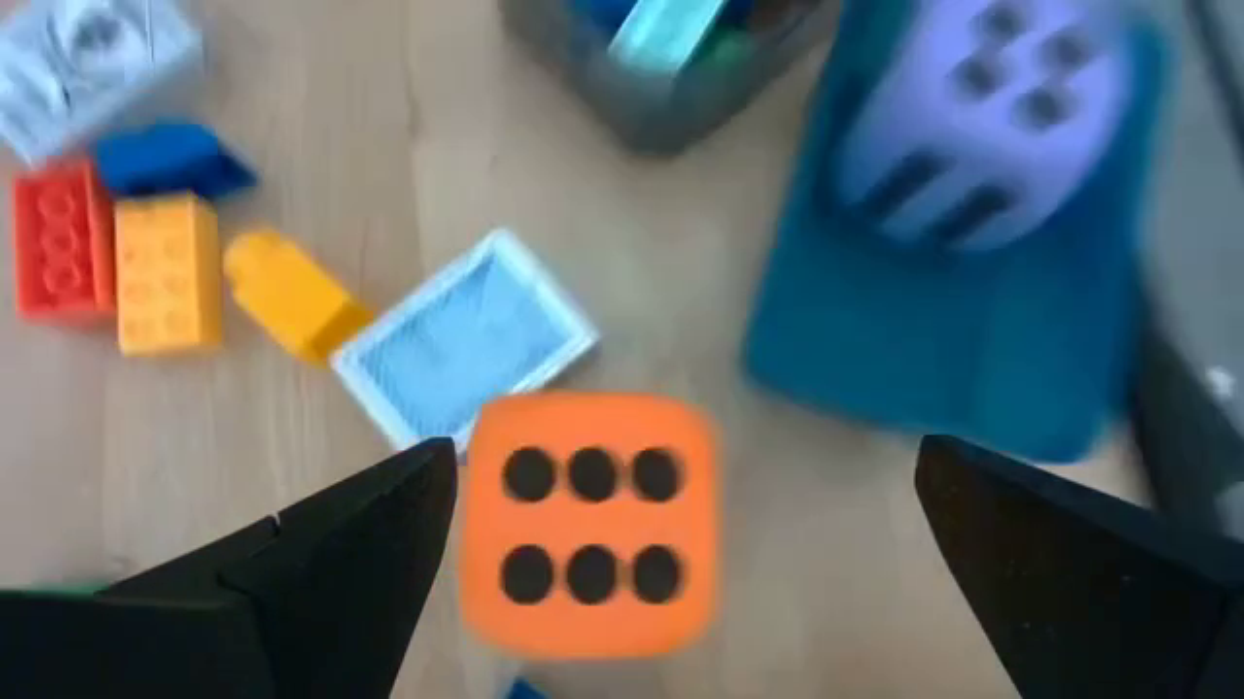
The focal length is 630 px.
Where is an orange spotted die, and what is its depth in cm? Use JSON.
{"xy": [589, 496], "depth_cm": 19.0}
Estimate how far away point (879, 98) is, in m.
0.235
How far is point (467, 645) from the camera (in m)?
0.255
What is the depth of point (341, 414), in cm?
27.1
